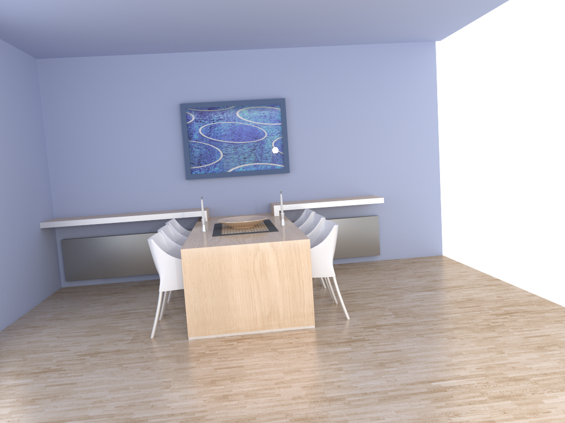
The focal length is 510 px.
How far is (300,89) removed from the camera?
618cm

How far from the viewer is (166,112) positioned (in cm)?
604

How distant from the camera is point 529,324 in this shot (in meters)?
3.80

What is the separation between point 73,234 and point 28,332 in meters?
1.86

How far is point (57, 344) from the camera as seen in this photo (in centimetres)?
405

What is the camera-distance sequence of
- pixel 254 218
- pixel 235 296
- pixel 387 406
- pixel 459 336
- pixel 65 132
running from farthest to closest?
pixel 65 132 → pixel 254 218 → pixel 235 296 → pixel 459 336 → pixel 387 406

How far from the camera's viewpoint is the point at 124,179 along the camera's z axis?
606cm

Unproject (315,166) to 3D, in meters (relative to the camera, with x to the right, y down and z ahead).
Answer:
(0.41, -0.56, 6.28)

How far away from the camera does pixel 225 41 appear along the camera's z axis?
18.3 feet

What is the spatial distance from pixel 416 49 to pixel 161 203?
3.67 m

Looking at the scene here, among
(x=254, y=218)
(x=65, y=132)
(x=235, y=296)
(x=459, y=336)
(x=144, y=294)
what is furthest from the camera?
(x=65, y=132)

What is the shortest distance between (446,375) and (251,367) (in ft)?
4.00

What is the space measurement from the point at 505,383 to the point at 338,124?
400cm

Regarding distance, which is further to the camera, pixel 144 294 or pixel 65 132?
pixel 65 132

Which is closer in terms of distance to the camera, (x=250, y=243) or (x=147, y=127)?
(x=250, y=243)

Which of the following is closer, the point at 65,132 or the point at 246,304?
the point at 246,304

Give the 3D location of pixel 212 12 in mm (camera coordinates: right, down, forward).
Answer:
(-627, -1774, 4506)

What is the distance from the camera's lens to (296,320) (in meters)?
4.02

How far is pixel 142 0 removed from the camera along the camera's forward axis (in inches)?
160

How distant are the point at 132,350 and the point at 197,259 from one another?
2.71 feet

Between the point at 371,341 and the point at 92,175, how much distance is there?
3984 mm

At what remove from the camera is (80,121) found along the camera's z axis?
5950mm

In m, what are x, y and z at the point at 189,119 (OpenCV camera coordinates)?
(-1.11, -1.09, 6.00)
